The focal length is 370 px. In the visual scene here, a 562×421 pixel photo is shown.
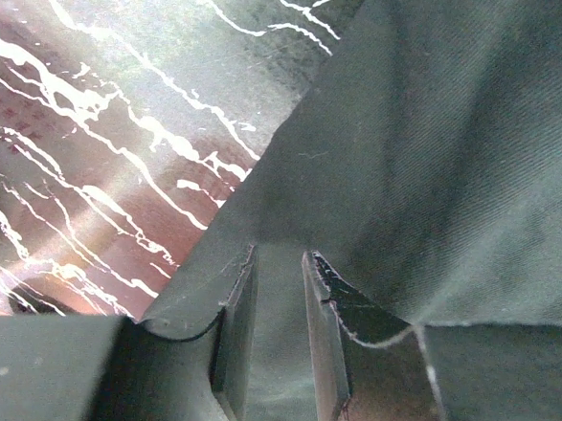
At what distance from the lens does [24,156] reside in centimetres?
20.8

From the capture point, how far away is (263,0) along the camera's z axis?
109 millimetres

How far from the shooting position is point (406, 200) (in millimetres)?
127

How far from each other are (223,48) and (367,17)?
0.159ft

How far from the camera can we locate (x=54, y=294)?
31.9 centimetres

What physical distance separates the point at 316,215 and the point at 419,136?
0.052 meters

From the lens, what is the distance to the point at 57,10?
140 mm

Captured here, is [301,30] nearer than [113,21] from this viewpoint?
Yes

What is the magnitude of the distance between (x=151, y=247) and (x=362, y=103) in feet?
0.492

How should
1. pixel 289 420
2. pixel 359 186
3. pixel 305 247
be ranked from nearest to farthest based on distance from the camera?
pixel 359 186, pixel 305 247, pixel 289 420

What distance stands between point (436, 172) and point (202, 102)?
0.086m

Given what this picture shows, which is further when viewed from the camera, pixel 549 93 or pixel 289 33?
pixel 289 33

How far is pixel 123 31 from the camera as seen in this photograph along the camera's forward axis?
5.29 inches

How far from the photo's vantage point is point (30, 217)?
251 millimetres

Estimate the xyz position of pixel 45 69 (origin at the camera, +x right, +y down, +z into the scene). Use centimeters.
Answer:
(-10.2, -6.1, 16.1)

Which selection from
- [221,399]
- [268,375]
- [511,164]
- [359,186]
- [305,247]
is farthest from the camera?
[268,375]

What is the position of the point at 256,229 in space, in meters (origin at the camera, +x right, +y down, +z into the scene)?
(-0.011, 0.008, 0.167)

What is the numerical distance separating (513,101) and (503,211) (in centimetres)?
3.3

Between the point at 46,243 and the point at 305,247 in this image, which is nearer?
the point at 305,247

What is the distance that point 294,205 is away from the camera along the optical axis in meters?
0.149

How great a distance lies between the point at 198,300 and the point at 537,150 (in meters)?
0.096

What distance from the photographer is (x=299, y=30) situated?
0.362 ft

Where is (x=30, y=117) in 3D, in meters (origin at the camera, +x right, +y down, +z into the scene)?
(-0.125, -0.046, 0.185)
